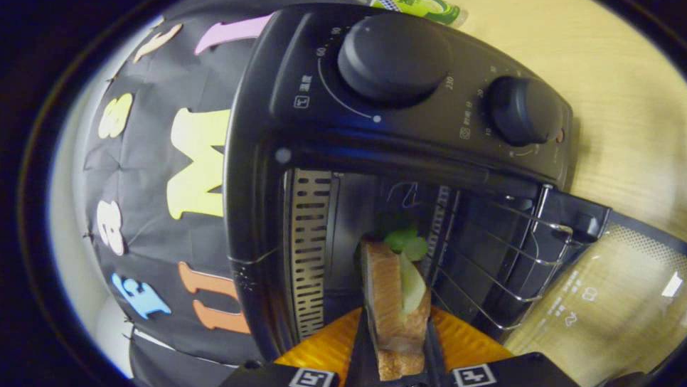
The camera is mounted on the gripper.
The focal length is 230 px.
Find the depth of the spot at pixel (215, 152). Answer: 51.9 cm.
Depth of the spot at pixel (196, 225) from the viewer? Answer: Approximately 53.2 cm.
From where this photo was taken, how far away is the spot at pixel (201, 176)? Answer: Around 52.5 cm.
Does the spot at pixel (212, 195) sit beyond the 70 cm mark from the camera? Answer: No
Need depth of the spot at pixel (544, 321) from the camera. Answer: The spot at pixel (544, 321) sits about 8.5 cm away.
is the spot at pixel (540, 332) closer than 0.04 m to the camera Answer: No
